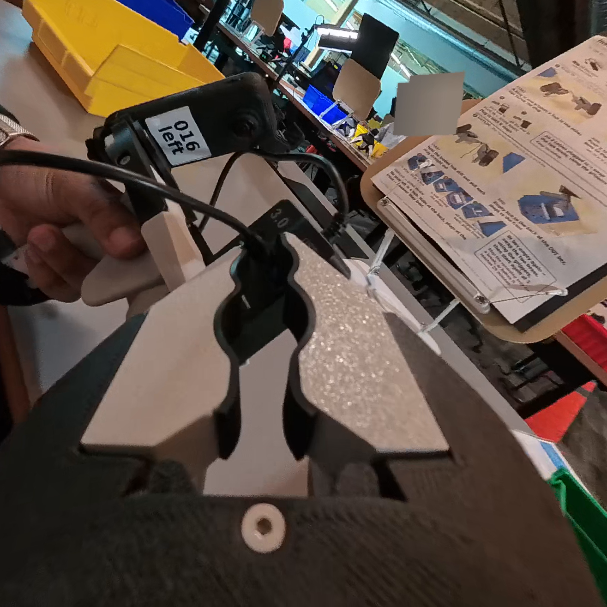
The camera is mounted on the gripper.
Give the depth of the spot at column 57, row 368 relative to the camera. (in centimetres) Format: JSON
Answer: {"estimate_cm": 22.3}
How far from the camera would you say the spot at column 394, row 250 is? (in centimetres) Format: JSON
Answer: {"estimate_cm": 232.9}
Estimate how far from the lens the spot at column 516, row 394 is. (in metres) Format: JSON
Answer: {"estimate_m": 3.444}
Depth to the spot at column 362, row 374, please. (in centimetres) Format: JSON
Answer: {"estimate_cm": 8.0}
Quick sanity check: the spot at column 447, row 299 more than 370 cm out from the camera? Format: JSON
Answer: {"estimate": false}
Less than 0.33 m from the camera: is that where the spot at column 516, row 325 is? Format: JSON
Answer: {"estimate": false}
